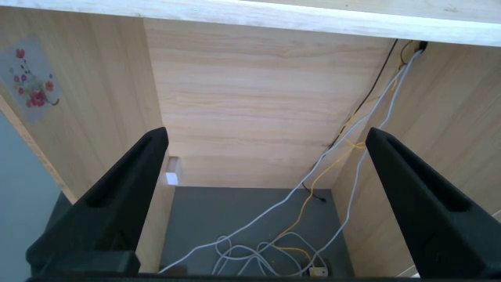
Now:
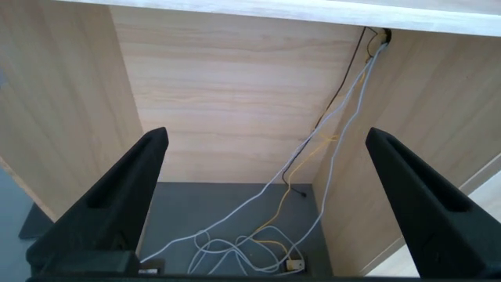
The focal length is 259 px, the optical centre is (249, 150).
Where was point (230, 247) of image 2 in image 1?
[252, 253]
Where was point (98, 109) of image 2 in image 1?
[131, 117]
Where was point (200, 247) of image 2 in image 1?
[221, 254]
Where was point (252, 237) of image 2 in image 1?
[273, 244]
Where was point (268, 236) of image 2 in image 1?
[289, 242]
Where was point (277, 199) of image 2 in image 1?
[297, 204]
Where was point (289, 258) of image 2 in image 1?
[312, 265]
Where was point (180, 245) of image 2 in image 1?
[202, 252]
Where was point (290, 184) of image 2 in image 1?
[312, 190]
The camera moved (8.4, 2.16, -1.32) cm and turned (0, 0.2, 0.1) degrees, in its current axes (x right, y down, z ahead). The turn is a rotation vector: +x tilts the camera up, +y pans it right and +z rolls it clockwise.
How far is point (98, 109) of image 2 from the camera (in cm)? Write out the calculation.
In image 1: (131, 117)
Lens distortion: small
With the camera's turn undone = (131, 117) rotated by (0, -0.2, -0.1) degrees = (130, 117)
Shift in x = 130 − 98 = 32 px
Pixels from centre = 130 − 249 = -119 px
Depth = (focal length × move right − pixels from centre × move ahead) ÷ shift = (259 × 8.4 − (-119) × (-1.32)) ÷ 32 = (2175.6 − 157.08) ÷ 32 = 2018.52 ÷ 32 = 63.1 cm
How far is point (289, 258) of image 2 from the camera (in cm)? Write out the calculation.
In image 1: (312, 265)
Lens distortion: small
With the camera's turn undone = (312, 265) rotated by (0, -0.2, -0.1) degrees = (311, 265)
Shift in x = 311 − 289 = 22 px
Pixels from centre = 311 − 249 = 62 px
Depth = (focal length × move right − pixels from centre × move ahead) ÷ shift = (259 × 8.4 − 62 × (-1.32)) ÷ 22 = (2175.6 − (-81.84)) ÷ 22 = 2257.44 ÷ 22 = 102.6 cm
